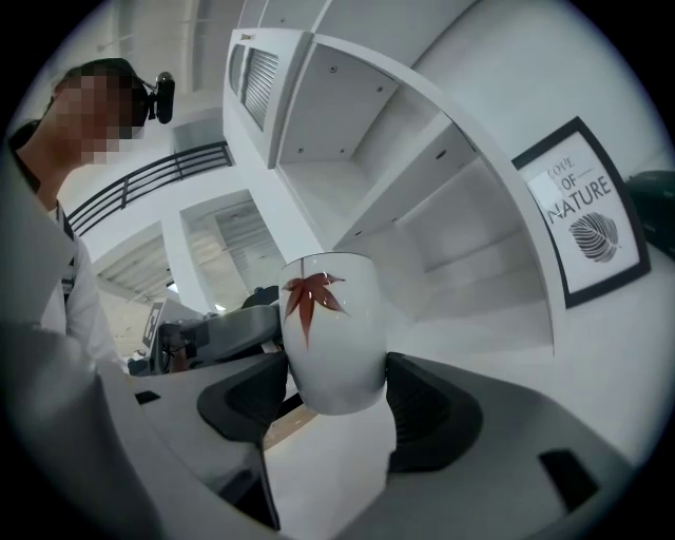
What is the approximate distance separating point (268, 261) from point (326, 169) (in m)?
3.58

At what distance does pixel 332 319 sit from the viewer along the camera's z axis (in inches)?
2.98

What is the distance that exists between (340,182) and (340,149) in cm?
10.4

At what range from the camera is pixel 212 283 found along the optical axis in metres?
2.89

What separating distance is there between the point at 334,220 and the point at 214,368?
315 millimetres

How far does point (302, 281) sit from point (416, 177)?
0.19m

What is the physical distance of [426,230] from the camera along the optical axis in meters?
0.38

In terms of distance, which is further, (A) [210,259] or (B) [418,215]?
(A) [210,259]

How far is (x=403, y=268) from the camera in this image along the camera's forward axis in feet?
1.23

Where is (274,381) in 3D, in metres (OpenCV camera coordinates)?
(-0.033, 0.059, 0.072)

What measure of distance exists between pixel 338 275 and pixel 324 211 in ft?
0.91

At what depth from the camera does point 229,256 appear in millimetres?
2594

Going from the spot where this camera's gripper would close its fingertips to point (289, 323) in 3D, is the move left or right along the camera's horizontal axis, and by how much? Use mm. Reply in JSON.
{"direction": "left", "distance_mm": 21}

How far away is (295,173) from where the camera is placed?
0.33 meters

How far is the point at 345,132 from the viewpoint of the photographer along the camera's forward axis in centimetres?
31.9

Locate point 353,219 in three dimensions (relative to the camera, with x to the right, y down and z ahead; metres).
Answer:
(0.025, -0.074, 0.224)

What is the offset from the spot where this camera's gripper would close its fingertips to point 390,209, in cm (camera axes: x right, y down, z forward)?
(10.1, -16.0, 15.2)

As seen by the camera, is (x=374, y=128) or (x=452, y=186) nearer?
(x=452, y=186)

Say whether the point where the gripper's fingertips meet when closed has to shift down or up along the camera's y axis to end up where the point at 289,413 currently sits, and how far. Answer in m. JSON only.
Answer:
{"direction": "down", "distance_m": 0.366}

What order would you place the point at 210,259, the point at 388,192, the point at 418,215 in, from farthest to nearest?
the point at 210,259 > the point at 418,215 > the point at 388,192

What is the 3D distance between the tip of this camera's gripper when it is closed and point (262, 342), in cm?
5.1

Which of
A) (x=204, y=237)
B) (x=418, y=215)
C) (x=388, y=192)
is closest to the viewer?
(x=388, y=192)

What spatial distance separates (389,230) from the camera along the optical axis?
1.311ft

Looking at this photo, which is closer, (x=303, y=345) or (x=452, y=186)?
(x=303, y=345)

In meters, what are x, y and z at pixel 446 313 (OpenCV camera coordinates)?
(0.223, 0.087, 0.279)

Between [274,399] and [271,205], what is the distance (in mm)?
1333

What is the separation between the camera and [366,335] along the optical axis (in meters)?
0.09
